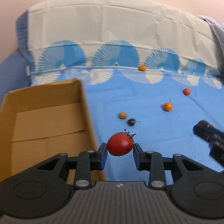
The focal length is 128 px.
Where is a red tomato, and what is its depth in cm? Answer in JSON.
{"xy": [120, 144], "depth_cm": 14.0}
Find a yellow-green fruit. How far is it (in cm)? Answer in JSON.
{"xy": [123, 115], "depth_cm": 45.0}
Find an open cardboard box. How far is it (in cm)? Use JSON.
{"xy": [38, 124], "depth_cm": 36.0}
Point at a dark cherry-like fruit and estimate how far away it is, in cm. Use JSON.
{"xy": [131, 122], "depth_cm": 43.8}
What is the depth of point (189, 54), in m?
0.695
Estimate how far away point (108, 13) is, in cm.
47.7
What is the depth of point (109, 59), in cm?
63.0
